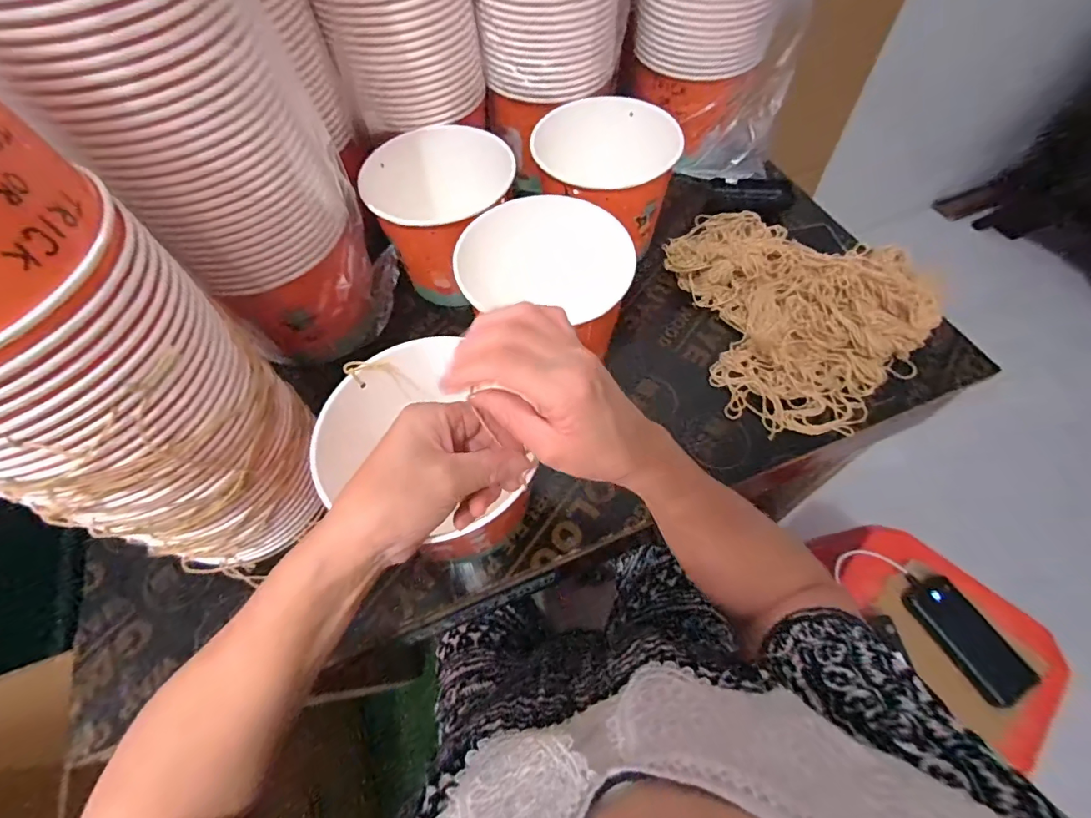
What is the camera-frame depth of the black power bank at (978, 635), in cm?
64.9
